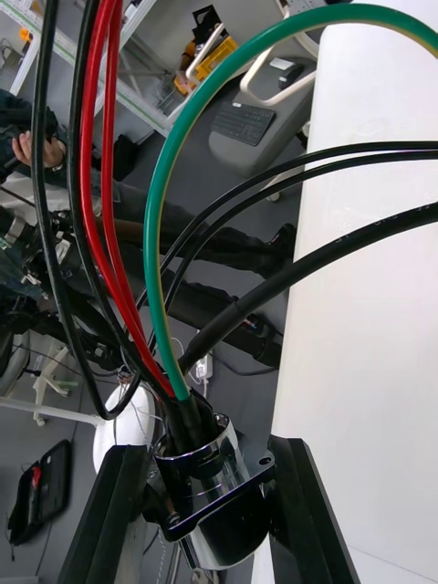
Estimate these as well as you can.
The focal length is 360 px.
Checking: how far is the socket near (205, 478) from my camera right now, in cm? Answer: 9 centimeters.
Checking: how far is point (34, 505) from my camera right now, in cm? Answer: 229 centimeters.
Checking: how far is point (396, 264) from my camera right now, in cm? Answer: 40 centimeters.
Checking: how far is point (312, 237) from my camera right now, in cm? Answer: 52 centimeters.
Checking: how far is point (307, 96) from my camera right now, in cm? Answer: 113 centimeters.
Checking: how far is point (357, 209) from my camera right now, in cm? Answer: 47 centimeters.
